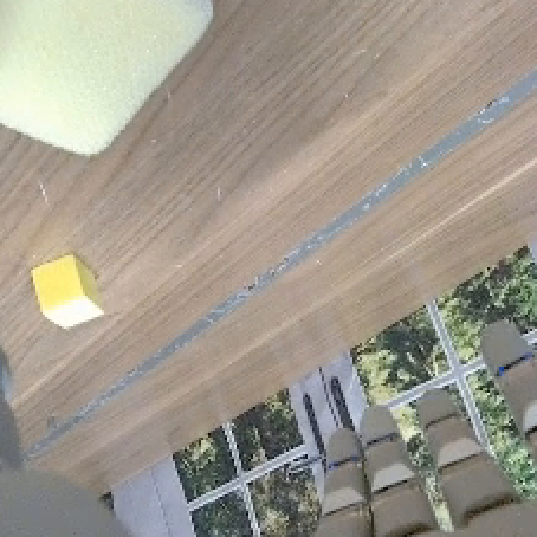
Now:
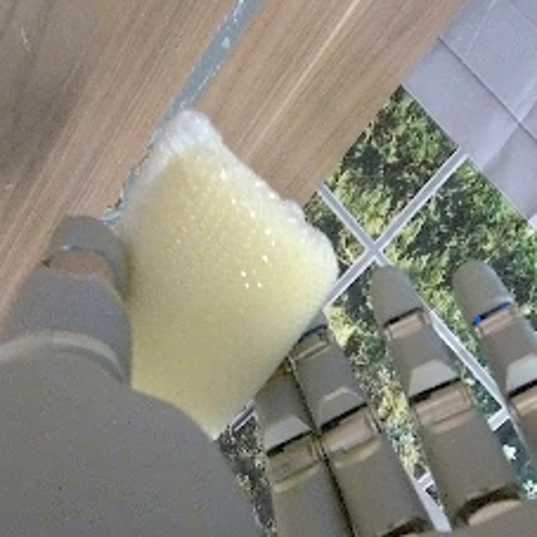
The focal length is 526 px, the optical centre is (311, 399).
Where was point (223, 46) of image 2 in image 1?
[362, 207]
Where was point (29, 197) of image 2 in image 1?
[189, 273]
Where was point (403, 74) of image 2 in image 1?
[531, 237]
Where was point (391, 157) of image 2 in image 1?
[498, 302]
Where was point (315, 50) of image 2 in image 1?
[444, 216]
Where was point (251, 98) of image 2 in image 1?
[379, 238]
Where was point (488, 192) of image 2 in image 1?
out of view
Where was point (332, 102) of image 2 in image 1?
[453, 249]
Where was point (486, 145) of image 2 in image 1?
out of view
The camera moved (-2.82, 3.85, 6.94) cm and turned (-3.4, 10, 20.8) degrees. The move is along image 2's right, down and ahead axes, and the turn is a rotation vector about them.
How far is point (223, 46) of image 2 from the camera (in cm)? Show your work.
Match in image 1: (362, 207)
Lens distortion: small, but non-square pixels can throw off triangulation
Depth by eye ~ 28.3 cm
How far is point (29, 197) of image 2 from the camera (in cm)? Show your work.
Match in image 1: (189, 273)
Lens distortion: small, but non-square pixels can throw off triangulation
Depth by eye ~ 26.0 cm
